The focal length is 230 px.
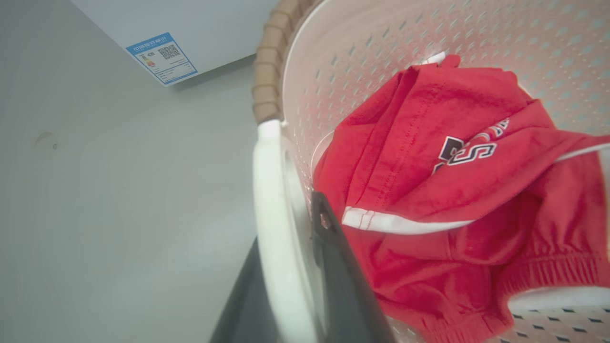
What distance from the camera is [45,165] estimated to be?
252mm

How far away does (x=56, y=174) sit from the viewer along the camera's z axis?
249 millimetres

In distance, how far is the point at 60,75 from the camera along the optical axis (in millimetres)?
269
